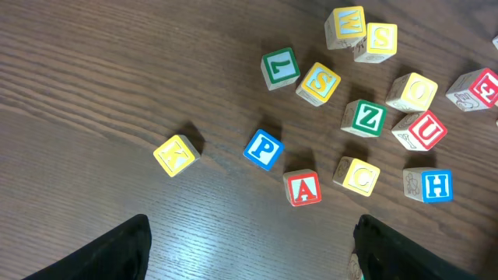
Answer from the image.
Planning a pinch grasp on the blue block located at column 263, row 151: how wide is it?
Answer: 3.0 cm
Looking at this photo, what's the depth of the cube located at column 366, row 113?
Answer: 24.5 cm
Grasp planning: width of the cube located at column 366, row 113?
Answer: 3.8 cm
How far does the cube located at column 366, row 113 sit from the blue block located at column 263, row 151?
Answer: 10.7 cm
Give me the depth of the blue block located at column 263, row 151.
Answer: 24.2 cm
